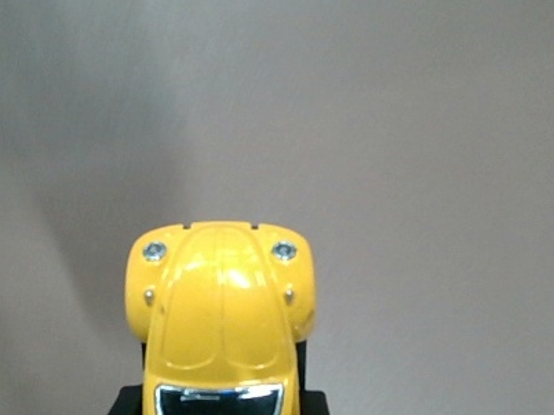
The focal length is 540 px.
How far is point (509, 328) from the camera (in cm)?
27.8
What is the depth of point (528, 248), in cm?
27.3
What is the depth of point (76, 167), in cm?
22.9
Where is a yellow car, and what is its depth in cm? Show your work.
Position in the image: (219, 291)
Endpoints: (144, 391), (299, 391)
Apparent size = 299 - 144 = 155 px
Actual size ≈ 3.7 cm
Depth = focal length · actual size / apparent size = 540 · 3.7 / 155 = 12.9 cm
